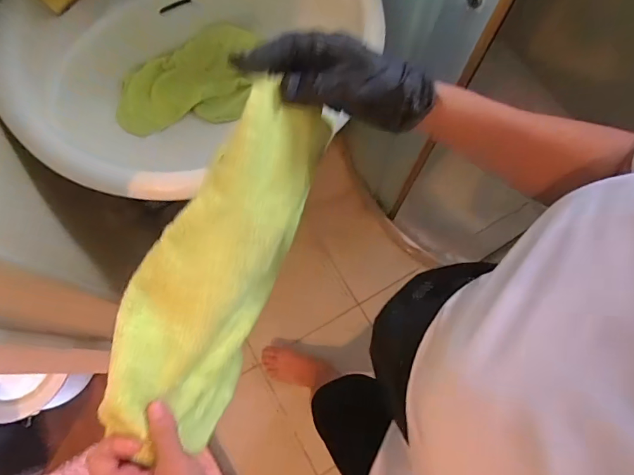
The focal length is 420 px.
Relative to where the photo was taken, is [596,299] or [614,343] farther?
[596,299]

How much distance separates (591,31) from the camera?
1.23 meters

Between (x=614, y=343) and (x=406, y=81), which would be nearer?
(x=614, y=343)

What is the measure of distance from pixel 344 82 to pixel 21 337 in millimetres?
522

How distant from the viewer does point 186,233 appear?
0.33 meters

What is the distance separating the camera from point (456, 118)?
0.35m

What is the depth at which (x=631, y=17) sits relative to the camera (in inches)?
46.84

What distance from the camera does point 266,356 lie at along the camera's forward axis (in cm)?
119.5

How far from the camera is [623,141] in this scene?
35.3 centimetres

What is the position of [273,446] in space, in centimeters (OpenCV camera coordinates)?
(-11.5, 55.3, 113.4)

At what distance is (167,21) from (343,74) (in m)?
0.48

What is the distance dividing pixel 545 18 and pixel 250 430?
140.8 centimetres

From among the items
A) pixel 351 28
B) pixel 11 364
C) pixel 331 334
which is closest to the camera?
pixel 11 364

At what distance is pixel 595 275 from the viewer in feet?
0.72

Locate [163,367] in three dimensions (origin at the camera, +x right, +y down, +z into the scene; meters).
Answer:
(-0.124, 0.106, 0.351)

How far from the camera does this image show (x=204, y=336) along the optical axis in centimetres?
36.8

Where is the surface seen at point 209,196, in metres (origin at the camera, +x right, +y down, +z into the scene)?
(-0.083, -0.032, 0.330)

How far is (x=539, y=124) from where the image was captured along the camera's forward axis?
36.2 centimetres

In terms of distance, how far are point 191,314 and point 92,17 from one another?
512mm

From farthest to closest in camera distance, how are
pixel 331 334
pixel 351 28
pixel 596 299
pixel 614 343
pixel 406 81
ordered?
pixel 331 334 → pixel 351 28 → pixel 406 81 → pixel 596 299 → pixel 614 343

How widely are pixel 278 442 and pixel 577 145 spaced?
1050mm

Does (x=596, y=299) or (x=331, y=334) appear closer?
(x=596, y=299)

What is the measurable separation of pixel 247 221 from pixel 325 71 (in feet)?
0.43
